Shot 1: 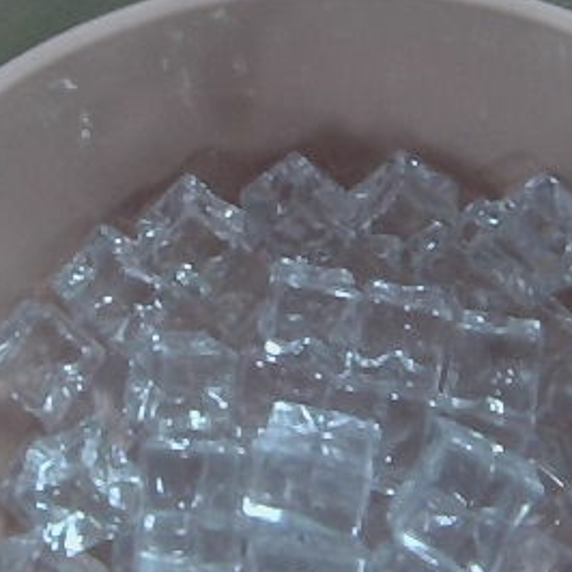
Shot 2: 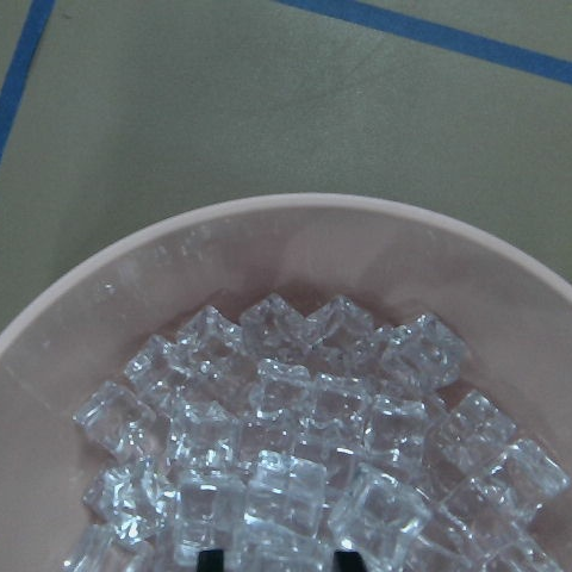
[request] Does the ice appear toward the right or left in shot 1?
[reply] Right.
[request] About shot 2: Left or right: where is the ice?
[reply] Left.
